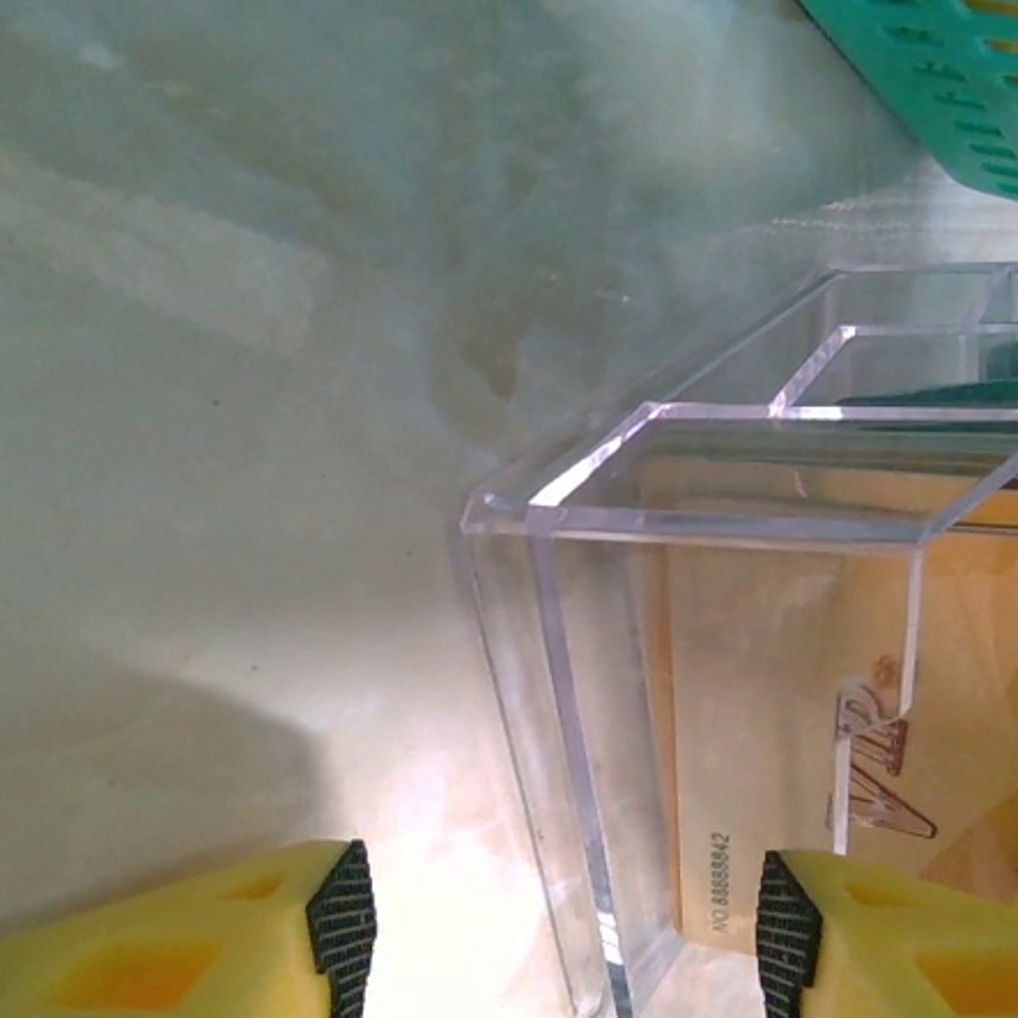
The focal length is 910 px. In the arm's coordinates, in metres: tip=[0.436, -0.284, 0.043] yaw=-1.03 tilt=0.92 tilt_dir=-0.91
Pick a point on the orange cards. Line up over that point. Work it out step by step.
Orange cards: pixel (918, 690)
Spot straight below the gripper: (402, 801)
Error right in the picture ≈ 0.043 m
Error up in the picture ≈ 0.011 m
Picture right, in the arm's axes = (cos(yaw), sin(yaw)) = (cos(-1.03), sin(-1.03)) = (0.515, -0.857)
Picture up, in the arm's axes = (-sin(yaw), cos(yaw)) = (0.857, 0.515)
Move = error right · picture right + error up · picture up = 0.043 · (0.515, -0.857) + 0.011 · (0.857, 0.515) = (0.032, -0.031) m
Goal = tip + move = (0.436, -0.284) + (0.032, -0.031) = (0.468, -0.315) m
Length of the move = √(0.032² + (-0.031)²) = 0.045 m
Lined up before the move (within 0.02 m)? 0.045 ≥ 0.02, so no
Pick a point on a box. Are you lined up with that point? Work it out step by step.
Box: pixel (552, 690)
Spot straight below the gripper: (402, 801)
Error right in the picture ≈ 0.026 m
Error up in the picture ≈ 0.004 m
Picture right, in the arm's axes = (cos(yaw), sin(yaw)) = (cos(-1.03), sin(-1.03)) = (0.515, -0.857)
Picture up, in the arm's axes = (-sin(yaw), cos(yaw)) = (0.857, 0.515)
Move = error right · picture right + error up · picture up = 0.026 · (0.515, -0.857) + 0.004 · (0.857, 0.515) = (0.017, -0.020) m
Goal = tip + move = (0.436, -0.284) + (0.017, -0.020) = (0.453, -0.304) m
Length of the move = √(0.017² + (-0.020)²) = 0.026 m
Lined up (within 0.02 m)? 0.026 ≥ 0.02, so no
